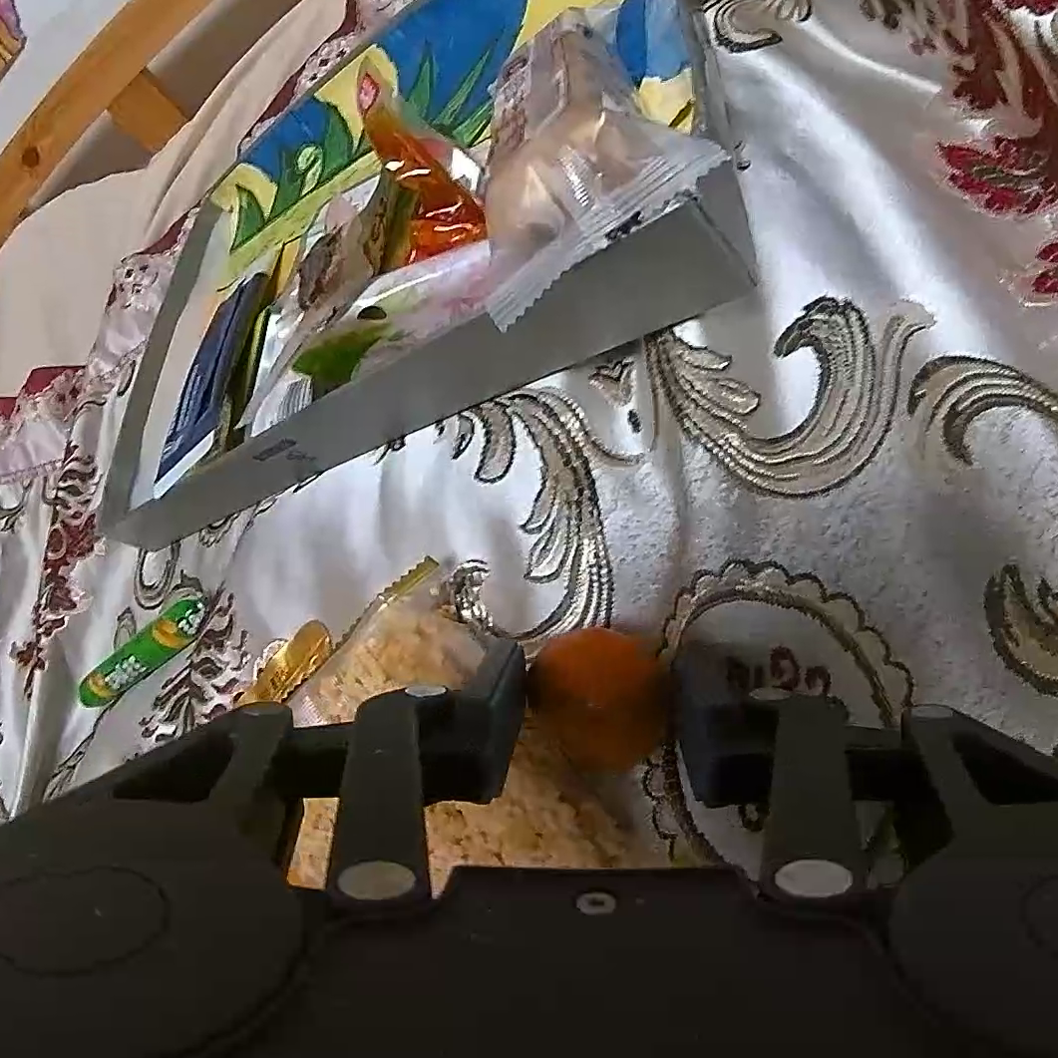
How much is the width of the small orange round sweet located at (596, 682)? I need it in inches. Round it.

1 inch.

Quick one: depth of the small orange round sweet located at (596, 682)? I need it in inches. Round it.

6 inches.

